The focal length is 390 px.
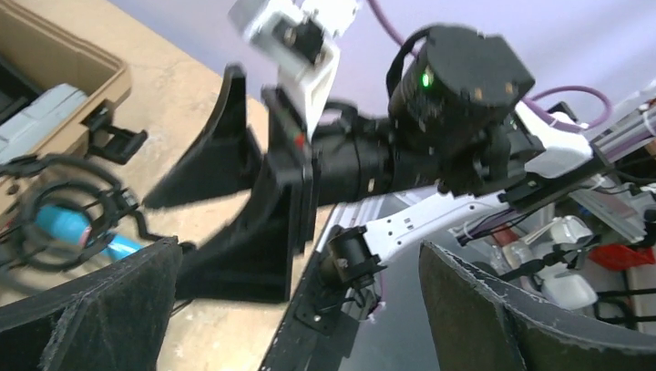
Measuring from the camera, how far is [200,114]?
2.440 ft

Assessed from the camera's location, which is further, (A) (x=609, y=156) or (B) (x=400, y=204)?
(B) (x=400, y=204)

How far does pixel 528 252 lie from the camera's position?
0.864 metres

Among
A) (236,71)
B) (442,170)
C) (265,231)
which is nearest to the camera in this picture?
(265,231)

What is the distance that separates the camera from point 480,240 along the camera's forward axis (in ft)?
3.007

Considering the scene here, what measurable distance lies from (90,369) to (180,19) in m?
0.824

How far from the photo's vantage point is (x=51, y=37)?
1.620ft

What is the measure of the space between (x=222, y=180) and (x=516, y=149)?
0.705 ft

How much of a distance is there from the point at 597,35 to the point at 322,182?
0.593 m

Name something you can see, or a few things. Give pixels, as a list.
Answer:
- mount (27, 213)

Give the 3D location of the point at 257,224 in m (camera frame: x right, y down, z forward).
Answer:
(-0.036, 0.020, 0.197)

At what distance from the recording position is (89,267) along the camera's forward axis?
526 mm

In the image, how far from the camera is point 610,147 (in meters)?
0.628

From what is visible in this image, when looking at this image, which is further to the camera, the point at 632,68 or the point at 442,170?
the point at 632,68

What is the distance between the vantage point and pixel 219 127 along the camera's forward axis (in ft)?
0.875

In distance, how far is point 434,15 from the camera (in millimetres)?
640

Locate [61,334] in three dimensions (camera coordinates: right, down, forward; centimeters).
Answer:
(-5.4, 3.0, 7.7)

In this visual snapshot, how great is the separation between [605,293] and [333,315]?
239.4 cm
